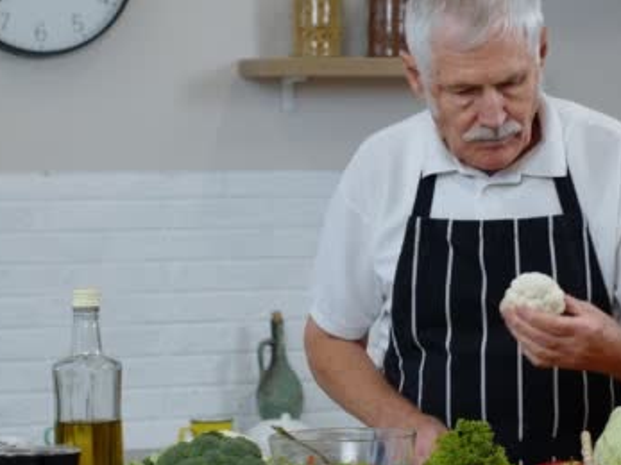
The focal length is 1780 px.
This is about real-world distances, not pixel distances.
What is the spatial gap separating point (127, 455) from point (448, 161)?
1.87 meters

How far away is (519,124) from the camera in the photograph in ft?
9.41

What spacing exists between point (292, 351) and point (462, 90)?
2113 mm

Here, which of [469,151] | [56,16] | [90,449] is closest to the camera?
[90,449]

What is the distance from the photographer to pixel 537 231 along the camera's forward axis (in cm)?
302

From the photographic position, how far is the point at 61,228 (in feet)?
15.5

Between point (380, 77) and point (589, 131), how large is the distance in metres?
1.89

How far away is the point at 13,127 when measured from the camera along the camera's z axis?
4665 mm

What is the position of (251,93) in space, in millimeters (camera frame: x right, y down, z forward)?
(-159, -373, 4813)

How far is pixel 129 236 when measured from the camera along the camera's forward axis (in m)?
4.76

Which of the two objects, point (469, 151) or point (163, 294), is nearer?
point (469, 151)

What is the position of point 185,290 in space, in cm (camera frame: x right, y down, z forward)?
(-33, 16, 480)

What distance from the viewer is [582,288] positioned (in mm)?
3003

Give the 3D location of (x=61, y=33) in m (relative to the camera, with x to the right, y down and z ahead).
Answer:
(-0.64, -0.52, 4.66)

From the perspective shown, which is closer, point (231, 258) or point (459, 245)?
point (459, 245)

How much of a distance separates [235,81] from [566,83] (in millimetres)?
966

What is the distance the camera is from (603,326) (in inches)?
103

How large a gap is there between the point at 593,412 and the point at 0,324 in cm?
211

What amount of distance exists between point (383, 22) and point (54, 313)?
1.16 meters

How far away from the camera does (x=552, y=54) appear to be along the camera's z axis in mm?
5034

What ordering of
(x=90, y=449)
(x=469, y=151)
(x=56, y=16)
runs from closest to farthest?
(x=90, y=449) → (x=469, y=151) → (x=56, y=16)

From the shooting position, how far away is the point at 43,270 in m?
4.71

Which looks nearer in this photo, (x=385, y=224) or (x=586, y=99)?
(x=385, y=224)
